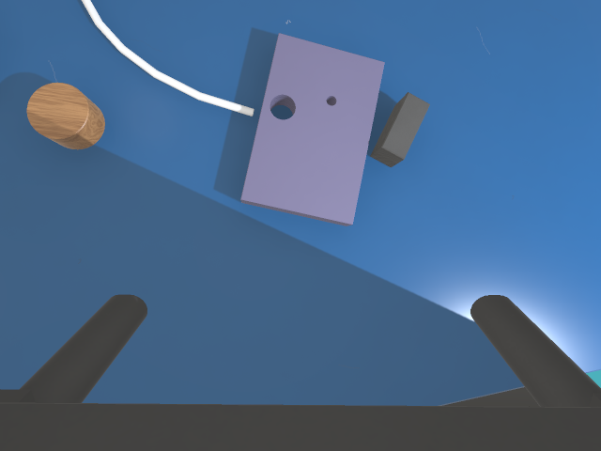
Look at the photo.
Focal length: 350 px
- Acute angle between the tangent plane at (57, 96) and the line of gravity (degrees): 90
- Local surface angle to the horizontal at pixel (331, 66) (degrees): 0
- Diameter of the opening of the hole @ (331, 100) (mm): 9
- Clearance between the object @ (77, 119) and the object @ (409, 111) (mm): 229
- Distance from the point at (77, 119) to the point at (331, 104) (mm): 202
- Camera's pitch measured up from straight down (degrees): 8
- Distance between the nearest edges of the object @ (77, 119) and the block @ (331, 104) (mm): 124
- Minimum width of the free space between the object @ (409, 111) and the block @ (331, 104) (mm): 9
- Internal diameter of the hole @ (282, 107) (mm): 21
